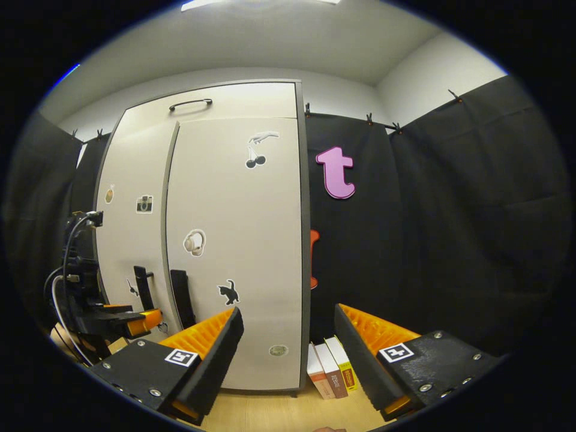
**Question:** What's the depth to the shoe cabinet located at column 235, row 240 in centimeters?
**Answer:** about 32.6cm

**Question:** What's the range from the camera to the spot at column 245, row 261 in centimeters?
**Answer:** about 32.4cm

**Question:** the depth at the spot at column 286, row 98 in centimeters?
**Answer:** about 37.8cm

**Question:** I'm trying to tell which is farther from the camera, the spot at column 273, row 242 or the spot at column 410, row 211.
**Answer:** the spot at column 410, row 211

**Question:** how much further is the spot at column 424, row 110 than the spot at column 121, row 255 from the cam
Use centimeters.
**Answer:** about 75.3cm

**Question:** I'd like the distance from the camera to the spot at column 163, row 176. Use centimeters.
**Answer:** about 33.2cm

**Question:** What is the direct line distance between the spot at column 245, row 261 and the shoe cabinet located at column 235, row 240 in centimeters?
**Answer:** about 4.7cm

